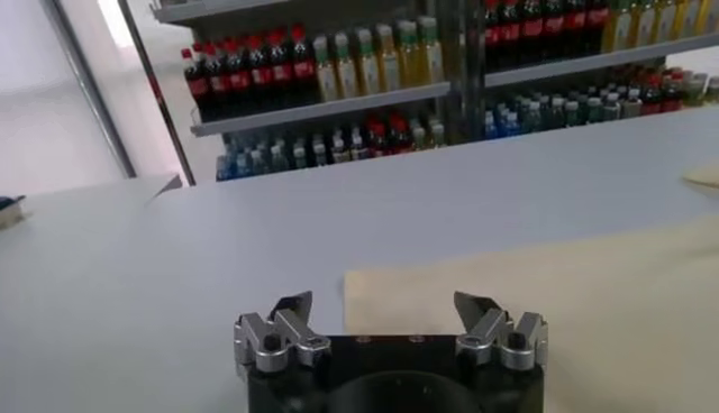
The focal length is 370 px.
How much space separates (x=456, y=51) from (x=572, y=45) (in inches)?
16.78

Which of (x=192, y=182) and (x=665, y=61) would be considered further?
(x=665, y=61)

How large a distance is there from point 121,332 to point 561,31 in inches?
56.66

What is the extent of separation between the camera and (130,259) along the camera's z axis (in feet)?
1.243

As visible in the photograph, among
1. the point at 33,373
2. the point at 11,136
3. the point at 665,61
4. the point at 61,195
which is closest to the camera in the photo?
the point at 33,373

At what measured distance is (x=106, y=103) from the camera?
1859 mm

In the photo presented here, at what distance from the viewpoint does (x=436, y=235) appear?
33.4cm

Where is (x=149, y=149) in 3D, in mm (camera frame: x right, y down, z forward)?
(-1141, -341, 2003)

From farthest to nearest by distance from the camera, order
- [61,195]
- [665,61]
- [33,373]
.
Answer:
[665,61] → [61,195] → [33,373]

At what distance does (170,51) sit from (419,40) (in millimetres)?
1038

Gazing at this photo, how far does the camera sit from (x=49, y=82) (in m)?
1.749

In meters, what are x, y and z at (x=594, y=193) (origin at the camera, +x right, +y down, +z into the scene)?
(0.225, -0.018, 0.352)

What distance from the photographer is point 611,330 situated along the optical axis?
21.8 centimetres

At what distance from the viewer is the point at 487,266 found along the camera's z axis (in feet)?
0.939

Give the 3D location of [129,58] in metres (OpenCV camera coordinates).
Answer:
(-1.127, -0.752, 1.799)

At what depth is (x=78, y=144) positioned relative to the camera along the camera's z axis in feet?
6.188

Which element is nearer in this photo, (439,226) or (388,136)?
(439,226)

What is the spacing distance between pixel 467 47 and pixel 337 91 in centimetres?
43.6

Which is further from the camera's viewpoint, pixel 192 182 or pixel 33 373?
pixel 192 182

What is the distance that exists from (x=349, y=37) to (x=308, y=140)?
410mm

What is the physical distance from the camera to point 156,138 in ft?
6.493

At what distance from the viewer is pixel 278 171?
137.6cm

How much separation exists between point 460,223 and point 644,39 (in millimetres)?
1365
